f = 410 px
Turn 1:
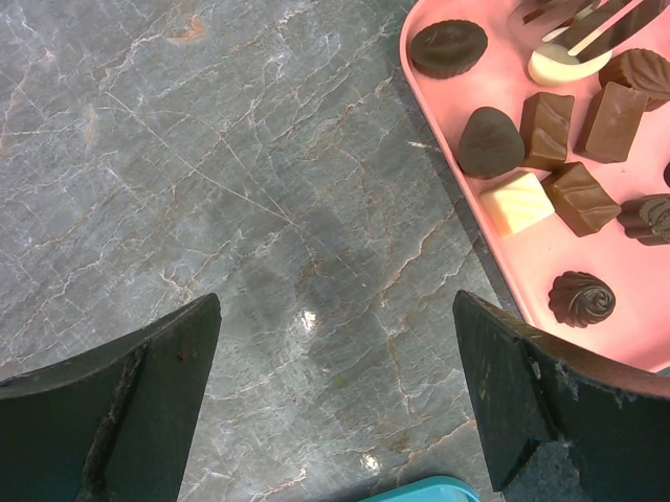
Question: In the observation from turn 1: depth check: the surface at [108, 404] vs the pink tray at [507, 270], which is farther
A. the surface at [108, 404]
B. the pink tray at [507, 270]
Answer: B

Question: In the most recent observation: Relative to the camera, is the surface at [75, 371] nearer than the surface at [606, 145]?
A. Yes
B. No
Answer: A

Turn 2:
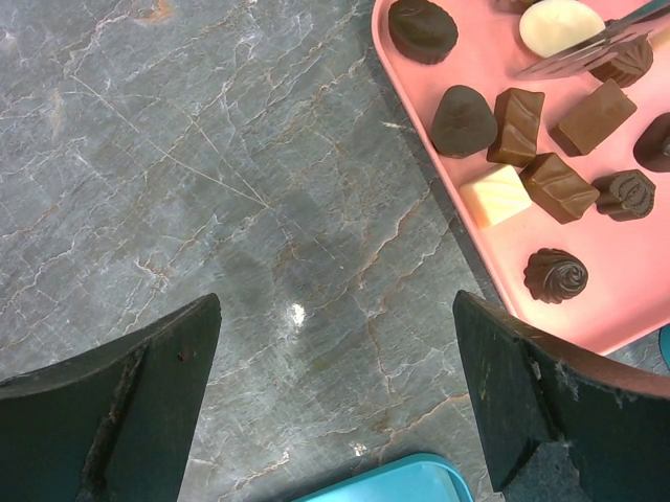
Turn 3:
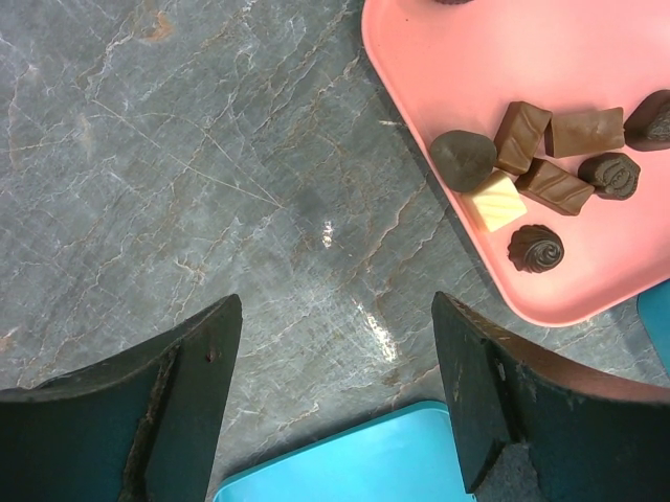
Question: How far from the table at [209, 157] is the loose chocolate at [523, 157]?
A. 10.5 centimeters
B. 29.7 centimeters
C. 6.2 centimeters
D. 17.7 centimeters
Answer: D

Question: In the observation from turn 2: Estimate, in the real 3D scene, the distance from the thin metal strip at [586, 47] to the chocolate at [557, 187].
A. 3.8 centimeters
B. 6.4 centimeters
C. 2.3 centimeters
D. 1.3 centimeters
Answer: B

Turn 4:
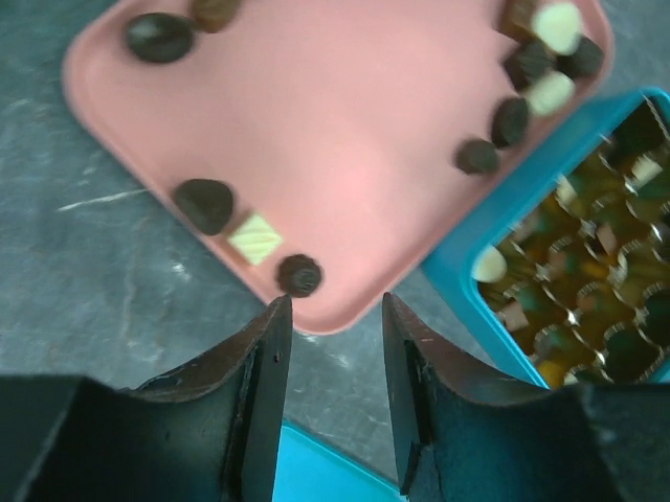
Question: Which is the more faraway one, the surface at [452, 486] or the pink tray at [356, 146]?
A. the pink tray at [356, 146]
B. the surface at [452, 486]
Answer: A

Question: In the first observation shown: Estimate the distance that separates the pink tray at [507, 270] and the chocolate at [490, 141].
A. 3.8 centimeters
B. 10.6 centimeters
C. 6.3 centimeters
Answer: C

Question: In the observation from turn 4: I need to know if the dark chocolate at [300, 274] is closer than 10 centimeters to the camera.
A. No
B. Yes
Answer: A

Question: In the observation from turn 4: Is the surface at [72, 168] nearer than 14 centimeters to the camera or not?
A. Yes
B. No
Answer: B

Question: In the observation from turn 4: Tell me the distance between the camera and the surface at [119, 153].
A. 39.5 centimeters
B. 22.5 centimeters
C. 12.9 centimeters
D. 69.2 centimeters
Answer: B

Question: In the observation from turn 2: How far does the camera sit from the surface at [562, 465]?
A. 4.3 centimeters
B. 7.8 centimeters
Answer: B

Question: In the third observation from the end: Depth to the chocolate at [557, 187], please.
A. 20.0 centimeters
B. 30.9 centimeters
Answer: A

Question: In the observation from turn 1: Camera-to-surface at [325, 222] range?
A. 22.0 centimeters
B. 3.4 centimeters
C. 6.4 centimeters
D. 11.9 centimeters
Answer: A

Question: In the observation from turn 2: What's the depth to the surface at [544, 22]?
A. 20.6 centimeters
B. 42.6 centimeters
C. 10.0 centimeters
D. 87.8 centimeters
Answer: A

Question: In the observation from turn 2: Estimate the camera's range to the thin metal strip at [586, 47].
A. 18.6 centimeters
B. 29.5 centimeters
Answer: A

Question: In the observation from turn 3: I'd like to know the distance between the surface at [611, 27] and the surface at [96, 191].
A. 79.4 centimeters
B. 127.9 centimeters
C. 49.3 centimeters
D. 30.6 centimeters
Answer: D

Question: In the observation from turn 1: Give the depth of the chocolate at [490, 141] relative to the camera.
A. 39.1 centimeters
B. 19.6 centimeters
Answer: B

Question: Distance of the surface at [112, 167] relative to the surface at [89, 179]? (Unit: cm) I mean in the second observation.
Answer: 1.4 centimeters.

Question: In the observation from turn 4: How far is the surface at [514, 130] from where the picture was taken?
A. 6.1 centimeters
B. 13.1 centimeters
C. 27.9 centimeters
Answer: C

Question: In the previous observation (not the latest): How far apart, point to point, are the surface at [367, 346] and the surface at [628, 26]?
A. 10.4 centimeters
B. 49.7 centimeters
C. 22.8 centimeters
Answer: C

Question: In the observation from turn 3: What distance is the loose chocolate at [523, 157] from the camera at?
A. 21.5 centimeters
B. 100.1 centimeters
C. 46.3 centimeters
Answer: A

